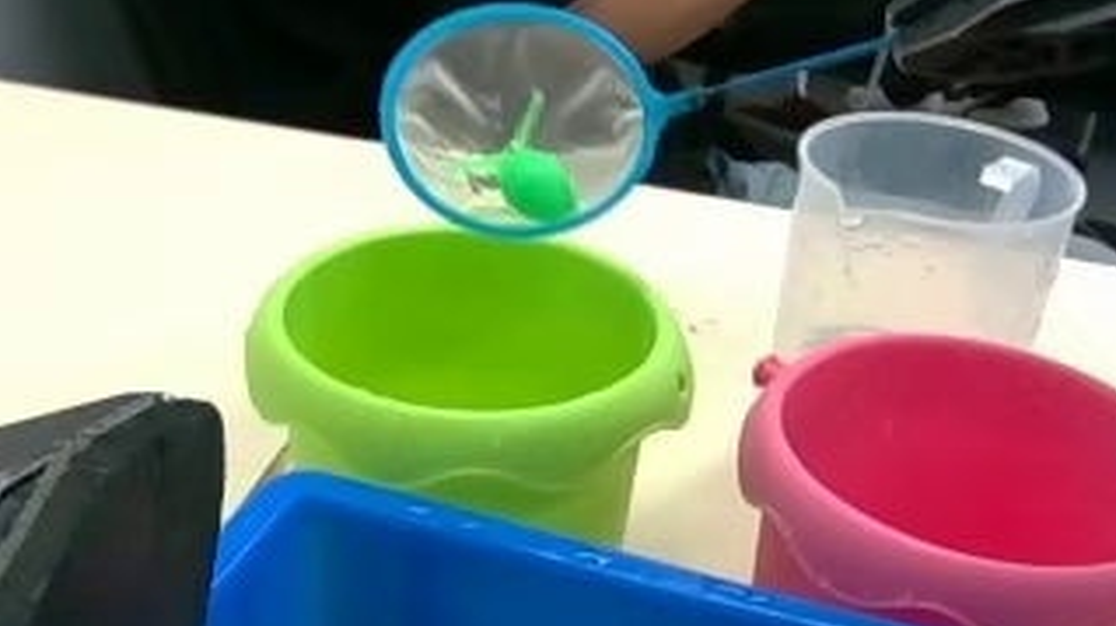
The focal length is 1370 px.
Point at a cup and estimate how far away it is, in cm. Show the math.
Location: (925, 236)
Edge pixels: (791, 227), (1058, 262)
Size in the image = sqrt((1058 - 791)^2 + (262 - 227)^2) = 269 px
True size ≈ 7.8 cm
Distance = focal length * true size / size in the image = 1370 * 7.8 / 269 = 39.7 cm
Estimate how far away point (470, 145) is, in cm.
40.3
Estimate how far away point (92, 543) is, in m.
0.072
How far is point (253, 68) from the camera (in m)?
0.908
